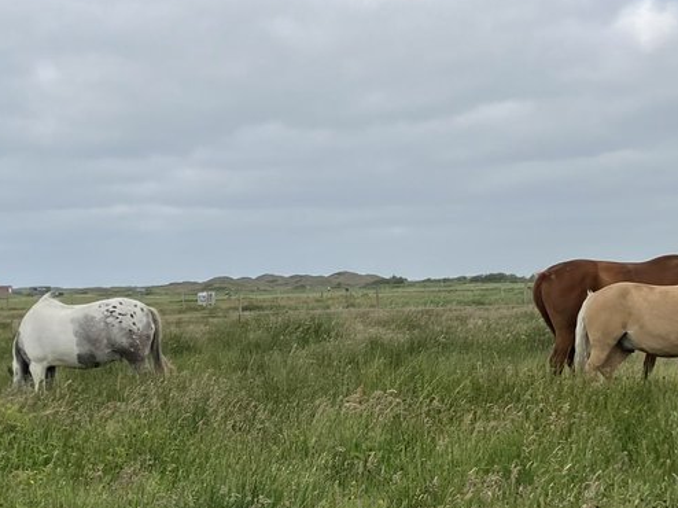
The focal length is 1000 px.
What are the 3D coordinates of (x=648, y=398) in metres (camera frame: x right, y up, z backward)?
(2.69, -1.29, -8.86)

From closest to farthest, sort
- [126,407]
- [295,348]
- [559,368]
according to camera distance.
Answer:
[126,407], [559,368], [295,348]

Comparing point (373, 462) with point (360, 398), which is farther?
point (360, 398)

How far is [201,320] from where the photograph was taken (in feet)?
106

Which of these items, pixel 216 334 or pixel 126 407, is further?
pixel 216 334

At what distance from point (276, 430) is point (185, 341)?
1339cm

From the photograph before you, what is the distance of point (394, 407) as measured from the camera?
28.7ft

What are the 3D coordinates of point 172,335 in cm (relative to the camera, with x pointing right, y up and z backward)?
(-389, -192, -2282)

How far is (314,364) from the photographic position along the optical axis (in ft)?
48.2

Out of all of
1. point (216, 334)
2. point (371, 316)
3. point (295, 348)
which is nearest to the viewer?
point (295, 348)

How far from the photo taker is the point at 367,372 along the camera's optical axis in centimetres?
1249

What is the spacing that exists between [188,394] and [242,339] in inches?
443

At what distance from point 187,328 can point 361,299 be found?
3115cm

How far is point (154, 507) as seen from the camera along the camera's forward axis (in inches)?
231

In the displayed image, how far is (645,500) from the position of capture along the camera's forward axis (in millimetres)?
5467

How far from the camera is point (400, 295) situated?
68800 millimetres

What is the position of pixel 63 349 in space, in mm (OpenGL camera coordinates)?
(-4082, -1422, -14397)

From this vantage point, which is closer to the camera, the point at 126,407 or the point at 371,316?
the point at 126,407

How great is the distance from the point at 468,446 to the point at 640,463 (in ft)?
3.77

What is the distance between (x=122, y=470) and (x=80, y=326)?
7898 mm

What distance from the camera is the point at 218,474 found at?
6708 mm

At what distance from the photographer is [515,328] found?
23121mm

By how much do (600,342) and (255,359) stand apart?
6198mm
